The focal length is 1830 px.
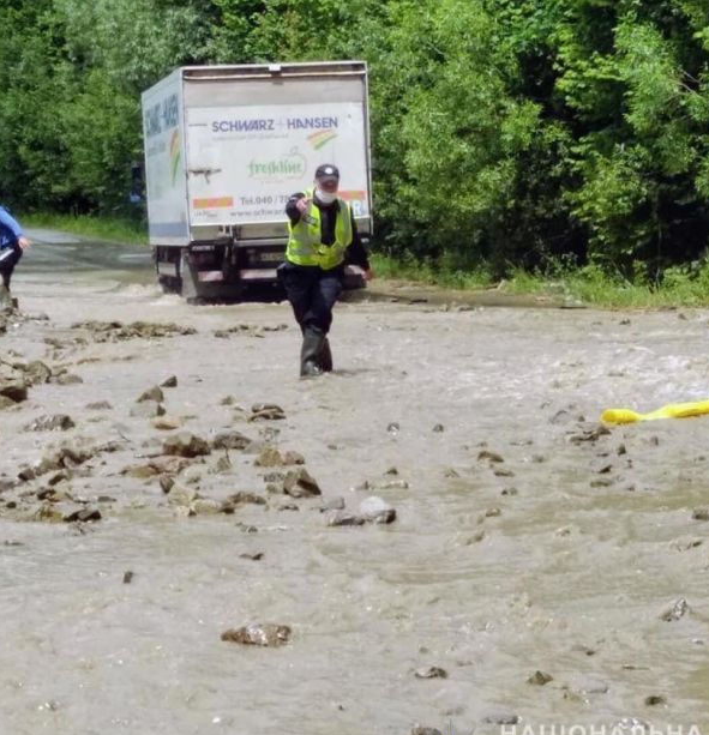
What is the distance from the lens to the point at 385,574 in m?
7.83

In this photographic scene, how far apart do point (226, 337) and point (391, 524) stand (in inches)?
426

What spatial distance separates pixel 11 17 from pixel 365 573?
6255 centimetres

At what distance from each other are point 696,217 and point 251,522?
1557 cm

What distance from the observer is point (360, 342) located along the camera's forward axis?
1850 centimetres

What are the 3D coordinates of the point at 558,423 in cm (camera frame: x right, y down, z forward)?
(134, 37, 1206)

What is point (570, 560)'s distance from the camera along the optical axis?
7.97 m

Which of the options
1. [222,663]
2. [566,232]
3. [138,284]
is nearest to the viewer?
[222,663]

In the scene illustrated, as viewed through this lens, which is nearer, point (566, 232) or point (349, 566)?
point (349, 566)

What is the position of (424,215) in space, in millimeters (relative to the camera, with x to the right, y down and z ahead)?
(1043, -2283, 27445)

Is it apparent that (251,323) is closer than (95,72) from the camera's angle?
Yes

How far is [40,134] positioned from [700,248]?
42.8 meters

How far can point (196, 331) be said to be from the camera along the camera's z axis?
20.7 m

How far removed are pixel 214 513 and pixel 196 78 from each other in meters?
15.7

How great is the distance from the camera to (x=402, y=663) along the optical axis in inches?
252

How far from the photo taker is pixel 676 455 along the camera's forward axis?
34.9 ft

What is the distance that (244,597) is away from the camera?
24.4 feet

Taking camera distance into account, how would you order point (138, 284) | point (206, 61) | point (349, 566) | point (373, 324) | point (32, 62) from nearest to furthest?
point (349, 566), point (373, 324), point (138, 284), point (206, 61), point (32, 62)

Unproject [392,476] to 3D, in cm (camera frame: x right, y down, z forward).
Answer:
(22, 62, 1040)

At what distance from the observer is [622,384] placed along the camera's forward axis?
13.9m

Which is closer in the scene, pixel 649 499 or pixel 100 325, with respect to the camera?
pixel 649 499

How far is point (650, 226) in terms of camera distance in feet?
77.2

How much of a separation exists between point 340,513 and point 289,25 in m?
29.4
